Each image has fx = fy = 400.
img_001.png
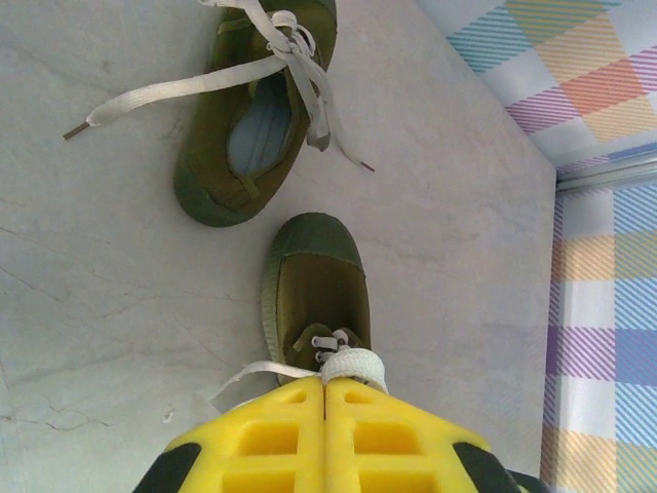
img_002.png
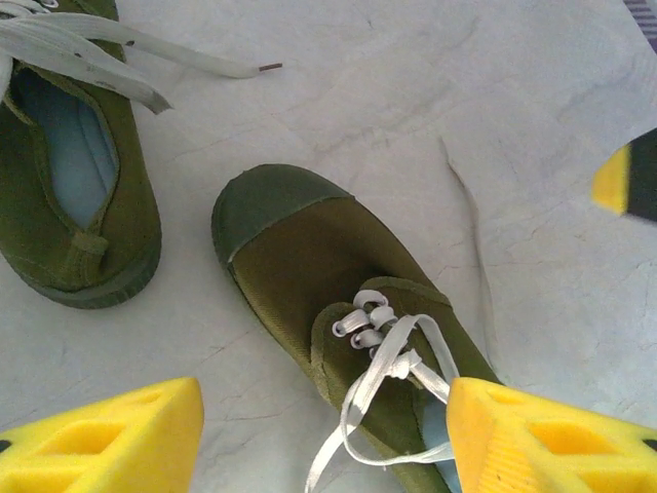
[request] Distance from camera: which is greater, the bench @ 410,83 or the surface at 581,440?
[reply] The bench @ 410,83, I'd say.
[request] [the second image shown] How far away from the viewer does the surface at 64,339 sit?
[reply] I'd say 21.5 cm.
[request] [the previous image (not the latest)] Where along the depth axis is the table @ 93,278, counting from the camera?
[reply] Close to 25.5 cm.
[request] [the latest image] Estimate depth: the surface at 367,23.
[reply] Looks like 34.9 cm.
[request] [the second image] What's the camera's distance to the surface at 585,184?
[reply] 37.1 cm from the camera.
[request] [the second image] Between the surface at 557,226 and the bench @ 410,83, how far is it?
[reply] Roughly 17.5 cm.
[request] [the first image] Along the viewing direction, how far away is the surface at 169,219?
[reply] 29.1 cm, roughly.
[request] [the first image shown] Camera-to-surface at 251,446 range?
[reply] It's roughly 7.3 cm from the lens.
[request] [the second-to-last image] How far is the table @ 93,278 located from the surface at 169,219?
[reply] I get 6.4 cm.
